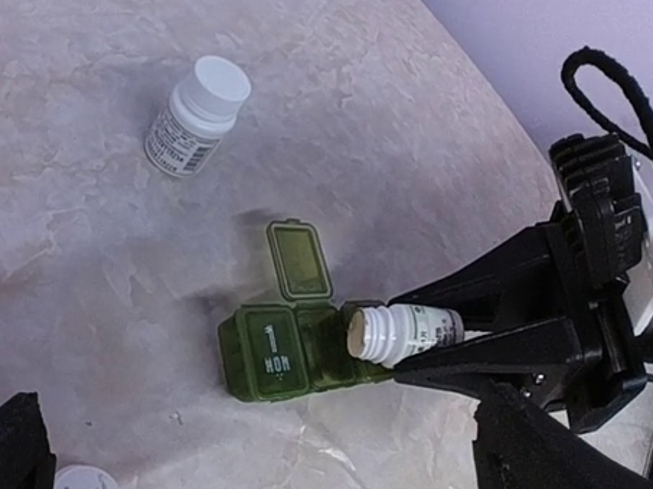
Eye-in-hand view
Q: how much do i slide the jaws over and up or down so they're lined up on the small white bottle at 201,113
A: left by 0.025 metres; up by 0.011 metres
Q: How far must the end effector move forward until its tips are level with the small white bottle at 201,113?
A: 0.152 metres
Q: In gripper-forward terms, how far away is the lid at 300,263 from the tips?
A: 0.132 metres
Q: Could you tell me how far to the left or right the lid at 300,263 is from the fingers?
A: right by 0.021 metres
